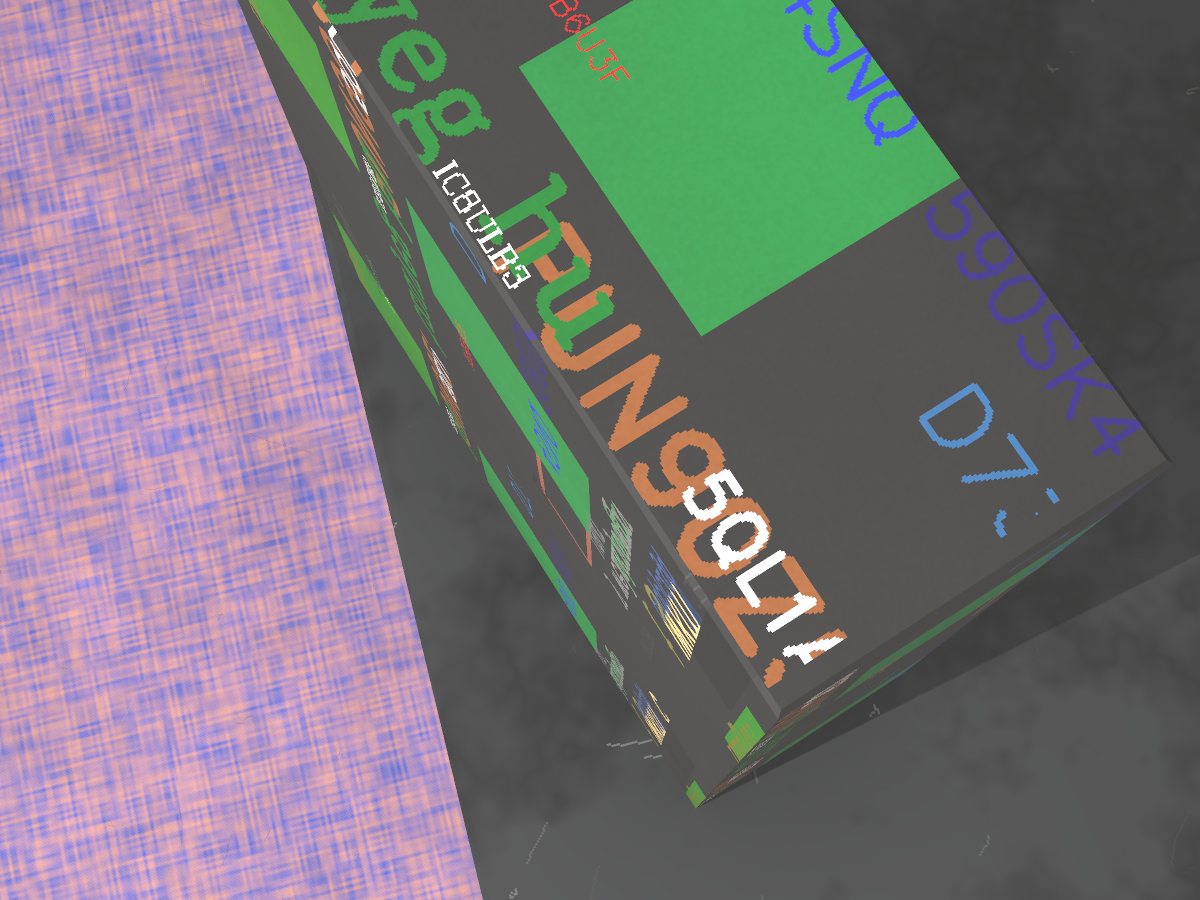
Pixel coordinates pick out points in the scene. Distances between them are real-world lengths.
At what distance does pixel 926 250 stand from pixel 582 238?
4.2cm

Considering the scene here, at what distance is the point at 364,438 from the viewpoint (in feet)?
3.54

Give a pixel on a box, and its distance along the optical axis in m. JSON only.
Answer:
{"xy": [709, 336], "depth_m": 0.223}

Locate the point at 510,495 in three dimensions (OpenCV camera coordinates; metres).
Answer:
(-0.019, 0.010, 0.394)

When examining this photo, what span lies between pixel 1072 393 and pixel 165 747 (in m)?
0.89

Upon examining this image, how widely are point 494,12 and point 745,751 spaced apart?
0.355 ft

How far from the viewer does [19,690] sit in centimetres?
104.4

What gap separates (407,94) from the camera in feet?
0.76

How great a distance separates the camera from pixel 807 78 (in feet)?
0.76

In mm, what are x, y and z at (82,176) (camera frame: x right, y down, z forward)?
(-317, -167, 1119)

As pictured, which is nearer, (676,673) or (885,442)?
(885,442)

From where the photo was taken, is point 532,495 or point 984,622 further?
point 984,622

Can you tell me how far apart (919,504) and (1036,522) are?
0.01 meters

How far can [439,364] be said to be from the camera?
0.37 meters

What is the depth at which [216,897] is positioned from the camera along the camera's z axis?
1016mm

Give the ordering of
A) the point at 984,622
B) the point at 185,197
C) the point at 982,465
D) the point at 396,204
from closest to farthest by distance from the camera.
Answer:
1. the point at 982,465
2. the point at 396,204
3. the point at 984,622
4. the point at 185,197

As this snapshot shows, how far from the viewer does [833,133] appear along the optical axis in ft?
0.75

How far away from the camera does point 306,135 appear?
1.155 feet
